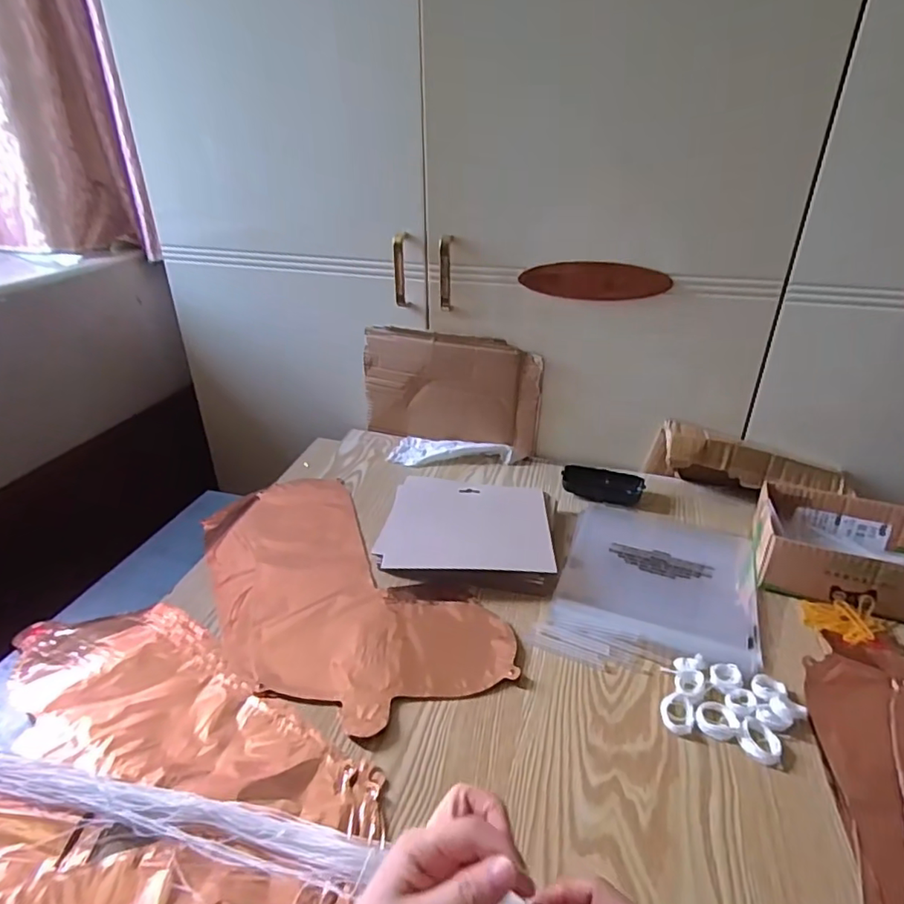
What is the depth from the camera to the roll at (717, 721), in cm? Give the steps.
Edge pixels: (695, 722), (739, 722)
Actual size across the view ≈ 3.8 cm
Size in the image = 739 - 695 = 44 px
Focal length ≈ 570 px
Depth = focal length × actual size / size in the image = 570 × 3.8 / 44 = 49.2 cm
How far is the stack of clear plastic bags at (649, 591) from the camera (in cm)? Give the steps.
Edge pixels: (538, 626), (758, 625)
Actual size across the view ≈ 24.8 cm
Size in the image = √((758 - 538)² + (626 - 625)²) = 220 px
Depth = focal length × actual size / size in the image = 570 × 24.8 / 220 = 64.3 cm
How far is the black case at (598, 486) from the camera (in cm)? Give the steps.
Edge pixels: (561, 477), (644, 491)
Actual size across the view ≈ 11.6 cm
Size in the image = √((644 - 561)² + (491 - 477)²) = 84 px
Depth = focal length × actual size / size in the image = 570 × 11.6 / 84 = 78.7 cm
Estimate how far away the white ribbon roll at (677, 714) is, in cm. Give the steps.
Edge pixels: (678, 692), (678, 736)
Actual size across the view ≈ 3.8 cm
Size in the image = 736 - 692 = 44 px
Depth = focal length × actual size / size in the image = 570 × 3.8 / 44 = 49.2 cm
